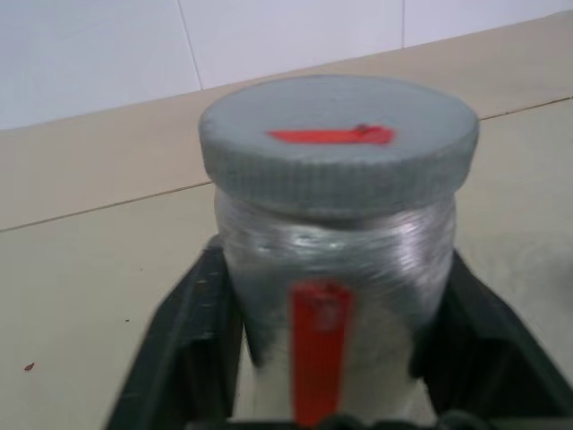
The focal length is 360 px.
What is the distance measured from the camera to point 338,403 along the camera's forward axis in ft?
0.223

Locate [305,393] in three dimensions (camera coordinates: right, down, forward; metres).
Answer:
(0.004, 0.034, 0.068)

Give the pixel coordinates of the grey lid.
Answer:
(339, 143)

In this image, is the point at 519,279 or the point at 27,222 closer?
the point at 519,279

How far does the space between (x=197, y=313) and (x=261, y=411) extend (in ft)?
0.116

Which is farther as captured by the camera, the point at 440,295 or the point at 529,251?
the point at 529,251

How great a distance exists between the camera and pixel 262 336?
0.067 metres

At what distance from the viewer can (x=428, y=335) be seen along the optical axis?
6.6cm

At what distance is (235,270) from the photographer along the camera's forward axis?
64 mm

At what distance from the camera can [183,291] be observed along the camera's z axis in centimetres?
7.0

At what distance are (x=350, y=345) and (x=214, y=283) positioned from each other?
28mm

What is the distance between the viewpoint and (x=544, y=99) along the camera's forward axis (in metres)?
0.327

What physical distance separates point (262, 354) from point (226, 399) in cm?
1.0

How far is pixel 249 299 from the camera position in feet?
0.210

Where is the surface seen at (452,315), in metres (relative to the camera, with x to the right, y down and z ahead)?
(0.030, 0.018, 0.063)

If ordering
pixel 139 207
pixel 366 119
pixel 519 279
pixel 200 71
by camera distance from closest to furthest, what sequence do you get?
1. pixel 366 119
2. pixel 519 279
3. pixel 139 207
4. pixel 200 71

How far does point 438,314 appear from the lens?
6.6 centimetres
